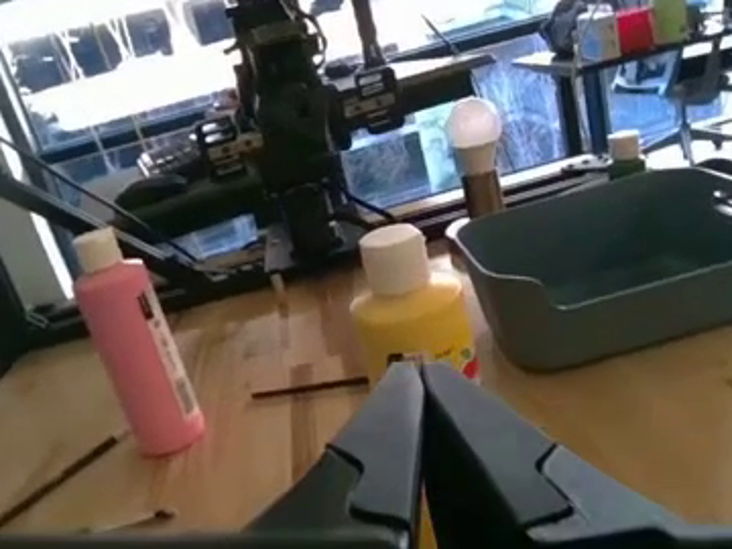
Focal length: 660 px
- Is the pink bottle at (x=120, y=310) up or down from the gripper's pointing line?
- Down.
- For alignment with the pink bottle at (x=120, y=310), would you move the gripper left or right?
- Left.
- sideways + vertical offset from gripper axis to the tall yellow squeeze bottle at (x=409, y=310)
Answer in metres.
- 0.006 m right, then 0.054 m down.
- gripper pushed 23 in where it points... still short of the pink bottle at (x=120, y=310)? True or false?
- False.
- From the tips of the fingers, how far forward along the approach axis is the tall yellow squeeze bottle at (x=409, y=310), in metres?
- 0.150 m.
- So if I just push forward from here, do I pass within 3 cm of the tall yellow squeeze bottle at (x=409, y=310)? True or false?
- False.
